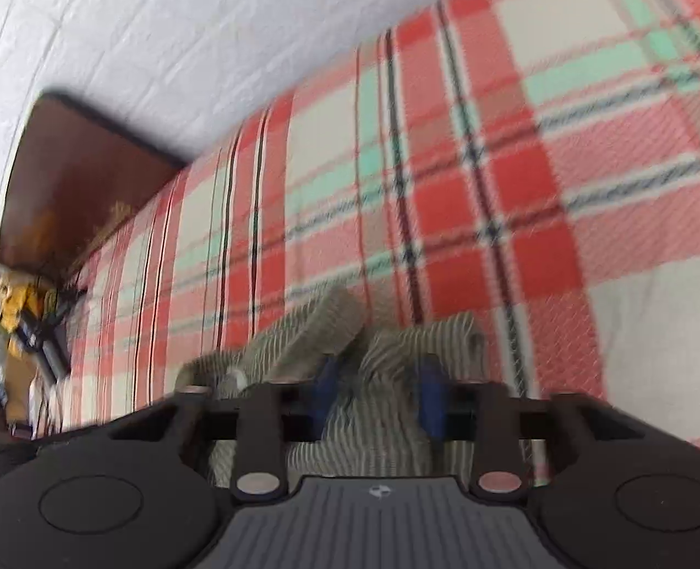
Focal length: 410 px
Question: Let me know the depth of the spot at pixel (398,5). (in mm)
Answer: Roughly 312 millimeters.

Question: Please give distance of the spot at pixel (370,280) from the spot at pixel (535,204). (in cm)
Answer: Best guess: 10.5 centimeters.

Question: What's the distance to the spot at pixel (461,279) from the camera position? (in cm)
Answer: It's roughly 20.5 centimeters from the lens.

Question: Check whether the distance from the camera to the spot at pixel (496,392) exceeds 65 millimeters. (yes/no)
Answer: Yes

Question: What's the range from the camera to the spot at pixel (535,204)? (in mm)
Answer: The camera is 185 millimeters from the spot at pixel (535,204).

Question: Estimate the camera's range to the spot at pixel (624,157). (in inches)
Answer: It's 6.2 inches away.

